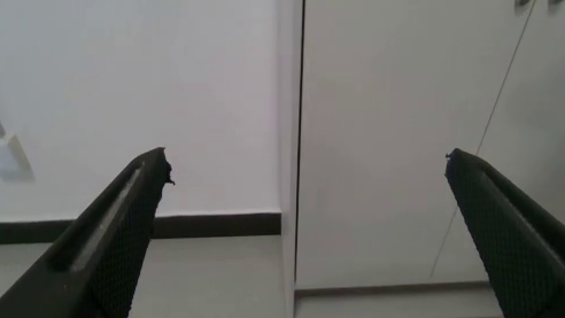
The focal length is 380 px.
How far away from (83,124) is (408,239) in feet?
2.019

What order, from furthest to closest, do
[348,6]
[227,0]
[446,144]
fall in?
[227,0]
[446,144]
[348,6]

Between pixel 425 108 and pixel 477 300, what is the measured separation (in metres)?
0.532

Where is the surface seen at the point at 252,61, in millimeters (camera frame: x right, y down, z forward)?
(-55, -170, 662)

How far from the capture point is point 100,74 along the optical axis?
65.5 cm

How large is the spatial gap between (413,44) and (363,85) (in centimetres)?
6.6

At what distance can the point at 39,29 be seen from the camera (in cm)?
61.0

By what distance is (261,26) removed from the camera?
633mm

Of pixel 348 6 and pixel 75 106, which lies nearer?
pixel 348 6

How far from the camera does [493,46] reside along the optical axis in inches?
16.19

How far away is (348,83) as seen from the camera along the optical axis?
0.419m

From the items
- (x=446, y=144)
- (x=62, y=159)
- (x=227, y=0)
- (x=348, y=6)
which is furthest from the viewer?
(x=62, y=159)

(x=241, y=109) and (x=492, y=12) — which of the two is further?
(x=241, y=109)

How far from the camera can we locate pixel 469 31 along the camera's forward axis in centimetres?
40.0

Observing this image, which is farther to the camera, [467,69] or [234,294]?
[234,294]

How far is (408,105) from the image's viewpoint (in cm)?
44.3

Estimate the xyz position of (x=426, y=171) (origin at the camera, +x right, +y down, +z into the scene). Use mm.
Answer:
(192, 17, 503)

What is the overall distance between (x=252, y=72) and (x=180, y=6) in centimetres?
15.7

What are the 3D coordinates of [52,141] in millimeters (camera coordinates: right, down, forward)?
(-447, -33, 713)

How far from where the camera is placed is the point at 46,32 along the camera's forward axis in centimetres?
61.3

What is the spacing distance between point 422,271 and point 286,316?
27.8 centimetres

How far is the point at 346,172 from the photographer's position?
1.611 ft

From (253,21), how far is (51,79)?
0.370 m
